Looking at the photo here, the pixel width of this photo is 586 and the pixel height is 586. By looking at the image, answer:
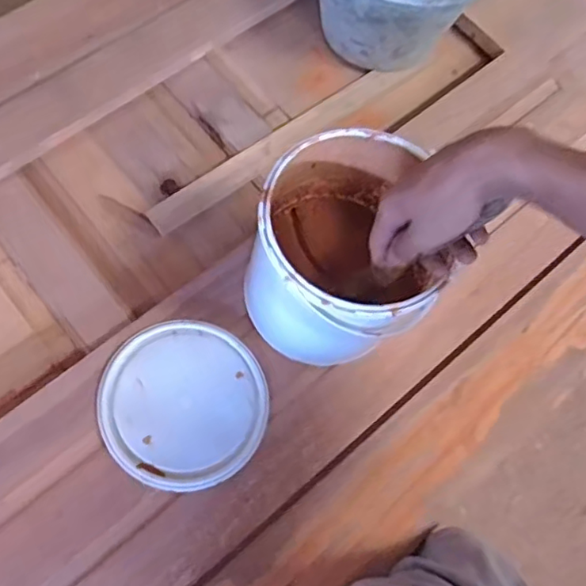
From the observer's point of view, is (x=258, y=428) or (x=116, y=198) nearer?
(x=258, y=428)

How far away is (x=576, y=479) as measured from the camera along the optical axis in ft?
5.382

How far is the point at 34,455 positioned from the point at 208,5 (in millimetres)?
638

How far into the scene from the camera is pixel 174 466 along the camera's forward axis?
58.6cm

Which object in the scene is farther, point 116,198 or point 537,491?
point 537,491

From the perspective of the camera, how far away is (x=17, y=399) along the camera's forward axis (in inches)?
24.10

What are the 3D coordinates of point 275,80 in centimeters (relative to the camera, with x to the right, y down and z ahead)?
(-2.8, -29.8, 83.3)

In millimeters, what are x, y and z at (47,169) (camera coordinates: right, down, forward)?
(-315, -158, 723)

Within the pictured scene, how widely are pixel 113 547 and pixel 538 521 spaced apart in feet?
4.274

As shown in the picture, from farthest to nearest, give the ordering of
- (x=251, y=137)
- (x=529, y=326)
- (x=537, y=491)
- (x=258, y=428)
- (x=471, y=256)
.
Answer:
(x=537, y=491)
(x=251, y=137)
(x=529, y=326)
(x=258, y=428)
(x=471, y=256)

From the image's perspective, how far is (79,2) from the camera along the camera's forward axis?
0.753m

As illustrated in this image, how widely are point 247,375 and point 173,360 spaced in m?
0.081

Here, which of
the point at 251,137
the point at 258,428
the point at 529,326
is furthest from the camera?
the point at 251,137

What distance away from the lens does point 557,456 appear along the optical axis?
1.646 metres

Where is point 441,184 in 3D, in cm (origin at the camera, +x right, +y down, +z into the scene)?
(10.2, -7.6, 42.9)

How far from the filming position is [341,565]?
1.938ft

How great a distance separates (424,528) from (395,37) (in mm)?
596

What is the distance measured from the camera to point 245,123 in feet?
2.622

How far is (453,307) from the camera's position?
2.355ft

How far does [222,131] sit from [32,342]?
37.3cm

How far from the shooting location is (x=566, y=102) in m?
0.862

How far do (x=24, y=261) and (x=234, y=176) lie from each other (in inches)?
10.98
